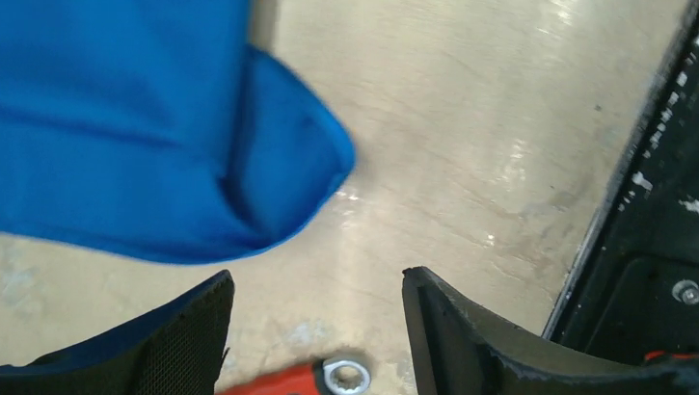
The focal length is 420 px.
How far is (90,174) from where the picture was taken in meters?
0.251

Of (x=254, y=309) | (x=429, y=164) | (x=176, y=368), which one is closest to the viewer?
(x=176, y=368)

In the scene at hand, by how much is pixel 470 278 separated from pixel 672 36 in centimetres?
15.9

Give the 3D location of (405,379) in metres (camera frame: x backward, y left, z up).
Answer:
(-0.279, -0.038, -0.124)

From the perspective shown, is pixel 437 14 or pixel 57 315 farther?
pixel 57 315

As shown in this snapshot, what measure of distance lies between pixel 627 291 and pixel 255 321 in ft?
0.748

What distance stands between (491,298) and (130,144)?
235mm

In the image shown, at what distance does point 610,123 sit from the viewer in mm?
215

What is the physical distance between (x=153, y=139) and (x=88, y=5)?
7.6 centimetres

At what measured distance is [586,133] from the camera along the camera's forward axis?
0.714ft

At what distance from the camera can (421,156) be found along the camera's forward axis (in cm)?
23.0

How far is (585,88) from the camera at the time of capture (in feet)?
0.691

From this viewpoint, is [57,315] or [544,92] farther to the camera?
[57,315]

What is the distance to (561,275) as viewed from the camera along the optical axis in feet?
0.801

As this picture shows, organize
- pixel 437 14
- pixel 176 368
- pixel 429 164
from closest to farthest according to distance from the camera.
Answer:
pixel 176 368 < pixel 437 14 < pixel 429 164

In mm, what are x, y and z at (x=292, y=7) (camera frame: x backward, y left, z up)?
(-211, 29, 96)

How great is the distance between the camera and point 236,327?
278mm

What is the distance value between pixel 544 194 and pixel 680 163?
0.221 ft

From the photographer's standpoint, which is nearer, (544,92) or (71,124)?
(544,92)

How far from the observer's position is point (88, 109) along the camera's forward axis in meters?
0.236

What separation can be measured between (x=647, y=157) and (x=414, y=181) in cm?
12.1

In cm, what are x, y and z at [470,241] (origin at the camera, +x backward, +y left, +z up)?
(-24.3, -7.1, -2.6)

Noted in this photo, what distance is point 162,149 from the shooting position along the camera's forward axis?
9.34 inches
